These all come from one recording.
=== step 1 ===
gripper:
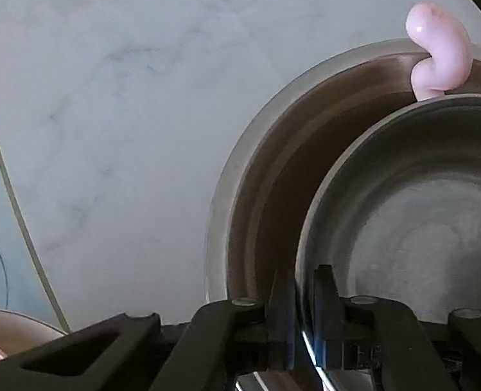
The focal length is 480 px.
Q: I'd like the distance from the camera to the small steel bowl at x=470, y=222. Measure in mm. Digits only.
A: 164
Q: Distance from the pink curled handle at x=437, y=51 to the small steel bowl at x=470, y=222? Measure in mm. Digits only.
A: 64
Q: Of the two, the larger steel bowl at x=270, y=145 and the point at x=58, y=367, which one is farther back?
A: larger steel bowl at x=270, y=145
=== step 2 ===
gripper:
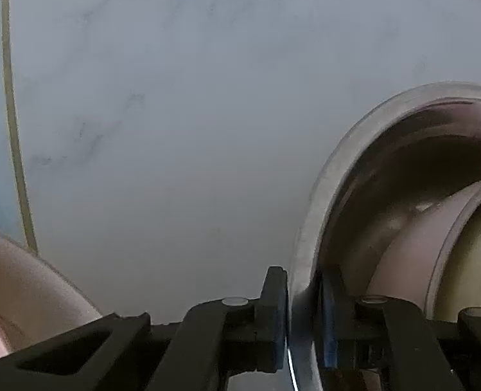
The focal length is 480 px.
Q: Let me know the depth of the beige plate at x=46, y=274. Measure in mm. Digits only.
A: 142
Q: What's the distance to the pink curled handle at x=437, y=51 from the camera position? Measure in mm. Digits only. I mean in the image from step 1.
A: 157
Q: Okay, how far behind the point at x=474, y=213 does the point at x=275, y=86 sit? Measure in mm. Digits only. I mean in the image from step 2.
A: 98
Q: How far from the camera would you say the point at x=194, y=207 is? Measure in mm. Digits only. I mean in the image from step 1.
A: 238
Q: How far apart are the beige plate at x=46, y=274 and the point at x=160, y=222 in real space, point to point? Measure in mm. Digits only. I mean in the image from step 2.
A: 60
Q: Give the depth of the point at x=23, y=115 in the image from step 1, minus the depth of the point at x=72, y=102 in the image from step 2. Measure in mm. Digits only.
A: 67
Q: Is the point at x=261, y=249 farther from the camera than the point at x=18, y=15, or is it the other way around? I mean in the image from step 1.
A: point at x=18, y=15
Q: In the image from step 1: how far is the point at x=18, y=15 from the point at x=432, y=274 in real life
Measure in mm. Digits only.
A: 296
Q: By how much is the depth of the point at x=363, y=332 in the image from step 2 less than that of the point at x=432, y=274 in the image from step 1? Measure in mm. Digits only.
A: 68
